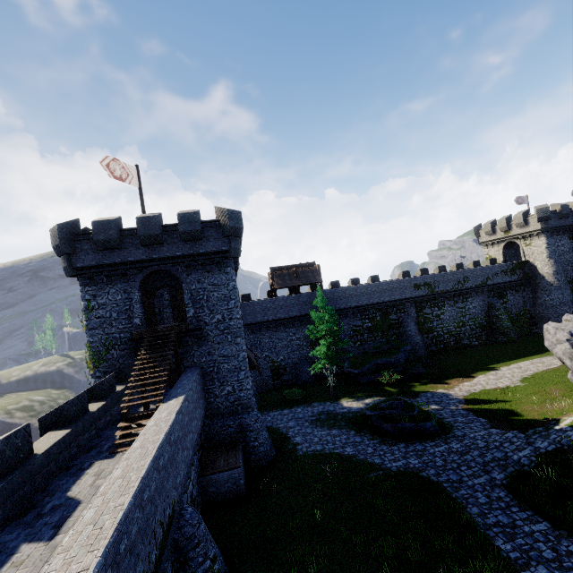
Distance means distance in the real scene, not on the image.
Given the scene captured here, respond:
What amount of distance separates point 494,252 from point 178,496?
5309 centimetres

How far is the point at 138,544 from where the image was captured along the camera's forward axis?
641cm

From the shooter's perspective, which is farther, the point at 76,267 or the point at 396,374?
the point at 396,374

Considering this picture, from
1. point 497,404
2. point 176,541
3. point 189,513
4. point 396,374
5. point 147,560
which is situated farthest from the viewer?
point 396,374

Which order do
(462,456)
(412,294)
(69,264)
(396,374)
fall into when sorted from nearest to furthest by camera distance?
1. (462,456)
2. (69,264)
3. (396,374)
4. (412,294)

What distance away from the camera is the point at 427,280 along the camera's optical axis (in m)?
37.7

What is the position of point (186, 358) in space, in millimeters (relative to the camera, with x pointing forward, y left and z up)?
(19250, 6707, -4843)

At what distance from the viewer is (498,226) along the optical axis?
1713 inches

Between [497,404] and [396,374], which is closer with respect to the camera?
[497,404]

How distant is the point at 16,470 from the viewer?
27.8 feet

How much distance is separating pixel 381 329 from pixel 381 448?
2046 cm

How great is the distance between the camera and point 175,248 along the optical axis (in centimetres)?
1894

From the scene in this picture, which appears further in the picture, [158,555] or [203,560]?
[203,560]

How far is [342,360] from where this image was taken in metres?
35.8

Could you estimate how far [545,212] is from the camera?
37344mm

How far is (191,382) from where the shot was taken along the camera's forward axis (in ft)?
50.3

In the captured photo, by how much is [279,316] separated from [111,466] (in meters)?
24.9

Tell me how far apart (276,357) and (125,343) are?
62.0 feet

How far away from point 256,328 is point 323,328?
9.67 m

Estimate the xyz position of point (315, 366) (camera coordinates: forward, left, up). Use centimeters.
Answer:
(2639, -268, -738)

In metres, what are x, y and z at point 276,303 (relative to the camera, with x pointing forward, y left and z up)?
(34.16, 1.23, -1.97)

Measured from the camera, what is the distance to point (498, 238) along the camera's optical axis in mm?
44312

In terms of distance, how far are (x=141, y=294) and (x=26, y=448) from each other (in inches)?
443
